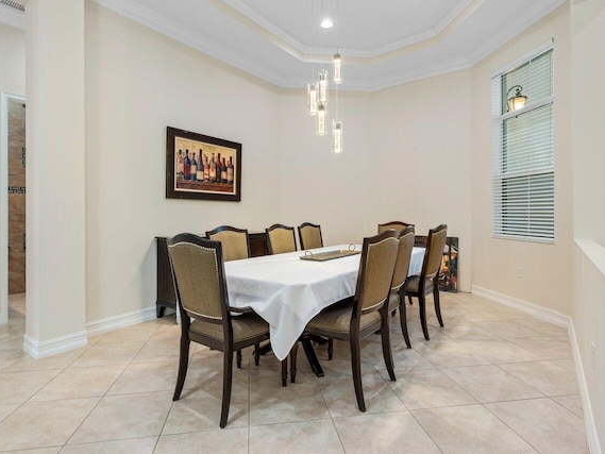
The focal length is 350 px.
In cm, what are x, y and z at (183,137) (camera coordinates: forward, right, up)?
(371, -129, 97)

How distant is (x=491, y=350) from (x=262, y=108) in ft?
12.9

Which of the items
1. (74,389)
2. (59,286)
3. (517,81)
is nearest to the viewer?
(74,389)

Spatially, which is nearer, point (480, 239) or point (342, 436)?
point (342, 436)

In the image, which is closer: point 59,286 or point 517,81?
point 59,286

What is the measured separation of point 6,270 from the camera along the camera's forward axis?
3295 mm

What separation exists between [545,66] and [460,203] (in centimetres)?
174

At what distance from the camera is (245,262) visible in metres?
2.60

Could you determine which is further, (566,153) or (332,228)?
(332,228)

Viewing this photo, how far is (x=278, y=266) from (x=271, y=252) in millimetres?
899

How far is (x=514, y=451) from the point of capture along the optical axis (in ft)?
5.18

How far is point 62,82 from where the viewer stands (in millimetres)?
2601

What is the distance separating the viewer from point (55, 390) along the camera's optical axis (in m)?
2.05

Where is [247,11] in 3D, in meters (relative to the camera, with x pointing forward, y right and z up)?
(3.66, -0.59, 2.30)

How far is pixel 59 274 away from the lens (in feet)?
8.56

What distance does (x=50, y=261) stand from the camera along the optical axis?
2.55 metres

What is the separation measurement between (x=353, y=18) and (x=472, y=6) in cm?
122

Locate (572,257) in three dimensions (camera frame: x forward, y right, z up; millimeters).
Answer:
(3113, 2388, -273)

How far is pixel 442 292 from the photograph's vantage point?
184 inches

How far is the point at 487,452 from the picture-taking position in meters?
1.57

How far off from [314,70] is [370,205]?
213 centimetres

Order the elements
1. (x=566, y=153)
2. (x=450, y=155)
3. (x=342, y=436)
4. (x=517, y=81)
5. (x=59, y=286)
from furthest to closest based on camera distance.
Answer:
1. (x=450, y=155)
2. (x=517, y=81)
3. (x=566, y=153)
4. (x=59, y=286)
5. (x=342, y=436)

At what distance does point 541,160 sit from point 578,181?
4.28ft
